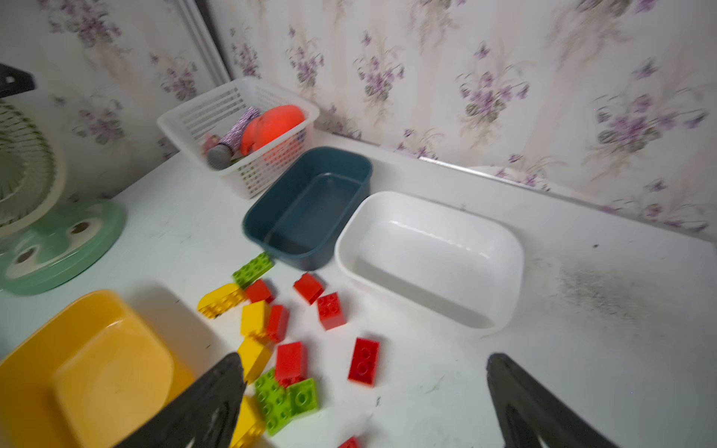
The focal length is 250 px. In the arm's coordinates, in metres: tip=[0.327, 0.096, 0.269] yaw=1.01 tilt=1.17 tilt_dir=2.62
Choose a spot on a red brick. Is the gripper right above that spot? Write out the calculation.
Red brick: at (363, 361)
Going straight down, the gripper lands at: (383, 424)
Error right in the image ≈ -0.022 m
Error up in the image ≈ 0.060 m
Image right, in the arm's axes = (cos(yaw), sin(yaw)) = (cos(1.01), sin(1.01)) = (0.532, 0.847)
Image up, in the arm's axes = (-sin(yaw), cos(yaw)) = (-0.847, 0.532)
Move = error right × image right + error up × image up = -0.022 × (0.532, 0.847) + 0.060 × (-0.847, 0.532) = (-0.063, 0.013) m
Goal = tip + move = (0.327, 0.096) + (-0.063, 0.013) = (0.264, 0.109) m
Distance to move = √((-0.063)² + 0.013²) = 0.064 m
Lined up (within 0.02 m)? 0.064 ≥ 0.02, so no
